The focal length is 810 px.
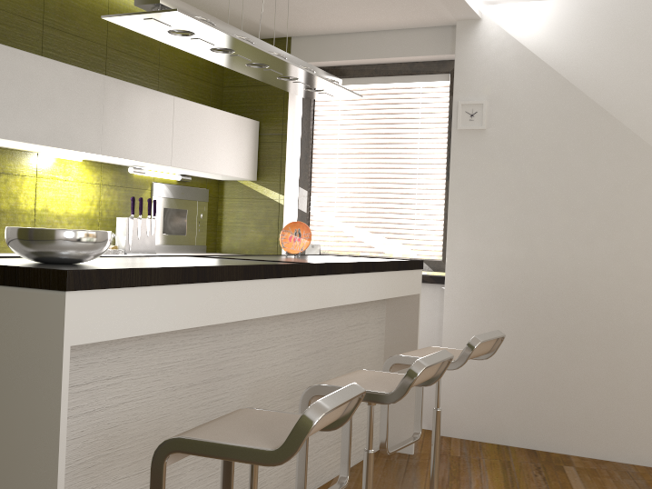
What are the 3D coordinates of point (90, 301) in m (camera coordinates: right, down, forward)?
(-0.62, 0.15, 2.12)

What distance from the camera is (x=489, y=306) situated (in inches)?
199

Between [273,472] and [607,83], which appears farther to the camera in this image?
[607,83]

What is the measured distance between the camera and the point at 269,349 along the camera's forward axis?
3474 mm

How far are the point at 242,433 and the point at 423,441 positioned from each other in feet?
10.4

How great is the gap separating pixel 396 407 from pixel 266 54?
2.34m

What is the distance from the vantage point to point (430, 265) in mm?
5503

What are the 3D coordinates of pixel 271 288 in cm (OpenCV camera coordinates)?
(-21, 17, 303)

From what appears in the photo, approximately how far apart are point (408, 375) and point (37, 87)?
2.40 m

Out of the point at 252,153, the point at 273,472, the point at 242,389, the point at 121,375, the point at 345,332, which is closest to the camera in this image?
the point at 121,375

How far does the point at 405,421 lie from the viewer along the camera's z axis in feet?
15.5

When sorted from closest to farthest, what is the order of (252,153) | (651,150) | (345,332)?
(345,332) < (651,150) < (252,153)

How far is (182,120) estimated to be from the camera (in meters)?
5.00

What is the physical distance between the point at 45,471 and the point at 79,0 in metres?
3.29

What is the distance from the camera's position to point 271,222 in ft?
19.2

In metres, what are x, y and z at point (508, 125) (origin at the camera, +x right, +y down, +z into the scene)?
(1.14, -0.74, 5.02)

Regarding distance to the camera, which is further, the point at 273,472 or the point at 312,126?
the point at 312,126

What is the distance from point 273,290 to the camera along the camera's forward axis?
3053mm

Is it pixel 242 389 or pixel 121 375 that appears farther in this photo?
pixel 242 389

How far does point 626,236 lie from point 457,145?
46.1 inches

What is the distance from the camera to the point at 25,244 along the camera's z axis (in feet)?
7.65

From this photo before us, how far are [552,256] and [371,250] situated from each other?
1.34m

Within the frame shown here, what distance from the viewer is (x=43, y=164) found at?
14.4 ft
